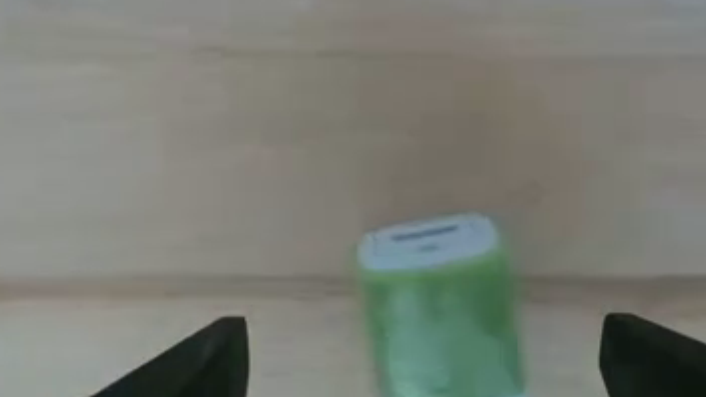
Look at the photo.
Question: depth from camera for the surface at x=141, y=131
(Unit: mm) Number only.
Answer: 144

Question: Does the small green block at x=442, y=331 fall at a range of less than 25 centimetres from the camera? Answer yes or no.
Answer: yes

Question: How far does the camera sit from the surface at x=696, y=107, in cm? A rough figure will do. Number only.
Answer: 14

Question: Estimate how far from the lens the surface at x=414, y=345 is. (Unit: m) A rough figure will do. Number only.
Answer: 0.13

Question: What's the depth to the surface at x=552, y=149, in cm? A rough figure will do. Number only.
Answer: 14

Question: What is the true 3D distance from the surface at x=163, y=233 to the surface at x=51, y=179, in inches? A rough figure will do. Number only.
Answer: 1

